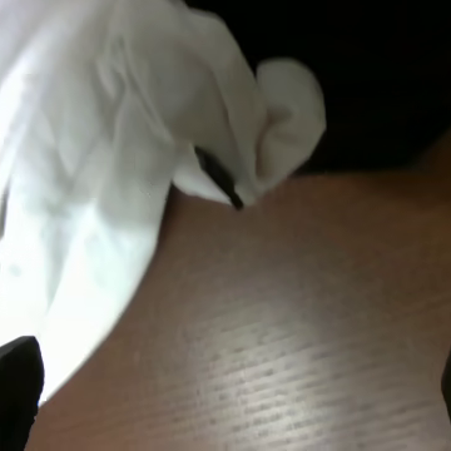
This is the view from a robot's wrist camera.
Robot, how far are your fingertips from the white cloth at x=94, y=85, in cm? approx. 9.2 centimetres
